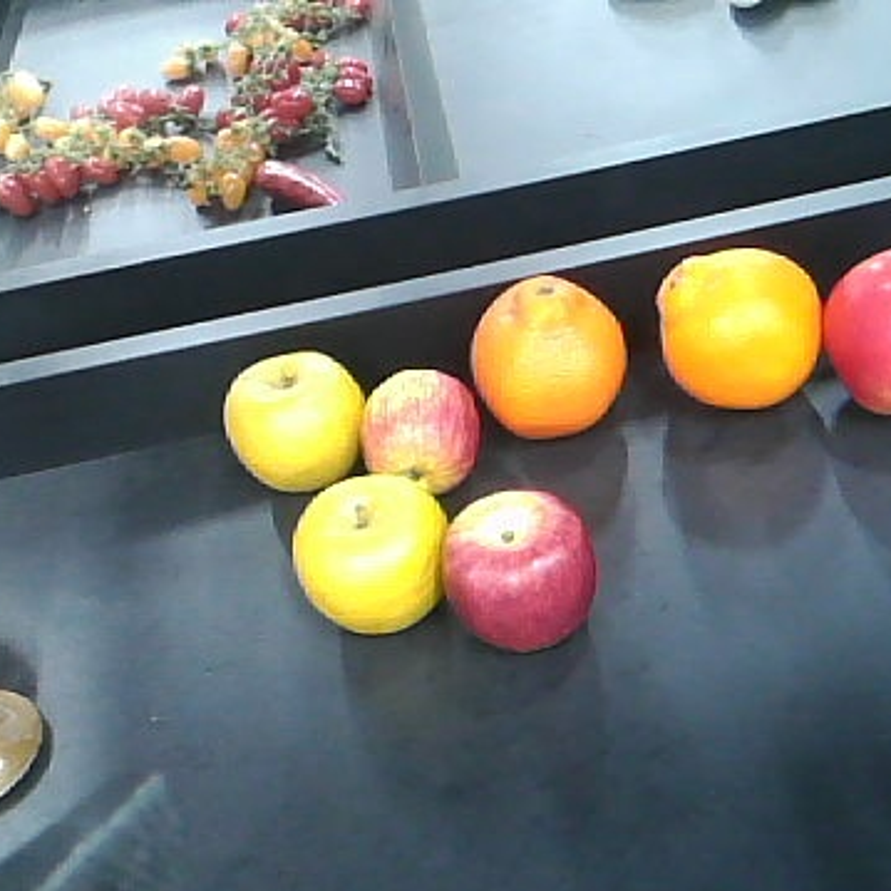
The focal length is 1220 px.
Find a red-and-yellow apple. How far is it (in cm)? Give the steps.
Pixel: (423, 415)
Endpoints: (366, 408), (477, 445)
Span in the image = sqrt((477 - 366)**2 + (445 - 408)**2) = 117 px
Real span ~ 6.5 cm
Depth = focal length * real span / span in the image = 1220 * 6.5 / 117 = 67.8 cm
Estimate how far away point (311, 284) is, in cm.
83.5
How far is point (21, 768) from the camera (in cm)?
60.4
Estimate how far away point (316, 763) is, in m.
0.594
